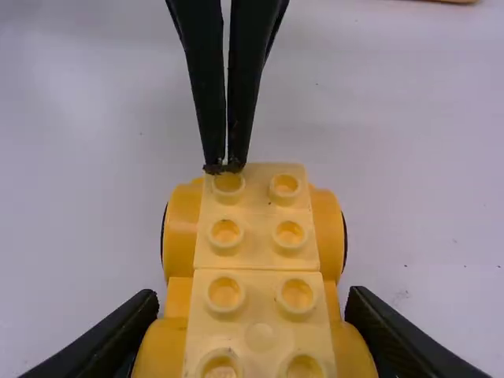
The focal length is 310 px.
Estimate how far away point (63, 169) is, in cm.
14.7
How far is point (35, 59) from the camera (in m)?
0.21
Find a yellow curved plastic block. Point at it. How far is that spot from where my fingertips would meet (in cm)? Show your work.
Where the fingertips would meet: pixel (255, 306), depth ~ 9.5 cm
Yellow curved plastic block: pixel (256, 216), depth ~ 8.3 cm
Ahead = object depth - fingertip depth = 8.3 - 9.5 = -1.2 cm
Right of the fingertips ~ 0.0 cm
Down from the fingertips ~ -2.8 cm
Distance = sqrt(ahead**2 + right**2 + down**2) = sqrt((-1.2)**2 + 0.0**2 + (-2.8)**2) = 3.0 cm
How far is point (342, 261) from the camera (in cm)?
9.1
